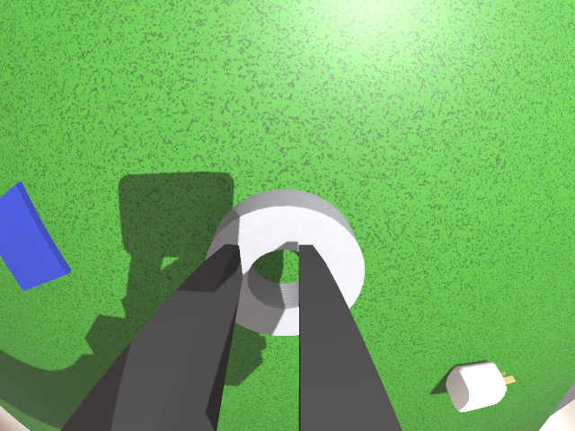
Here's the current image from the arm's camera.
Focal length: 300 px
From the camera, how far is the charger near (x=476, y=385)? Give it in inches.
Roughly 6.4in.
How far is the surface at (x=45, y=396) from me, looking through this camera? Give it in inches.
Roughly 9.0in.
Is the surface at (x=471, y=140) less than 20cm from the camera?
Yes.
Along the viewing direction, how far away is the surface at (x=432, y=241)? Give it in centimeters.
Roughly 13.9cm.
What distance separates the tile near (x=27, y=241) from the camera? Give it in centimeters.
Roughly 13.2cm.
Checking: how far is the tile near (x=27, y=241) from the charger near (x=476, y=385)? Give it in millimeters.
Roughly 319mm.
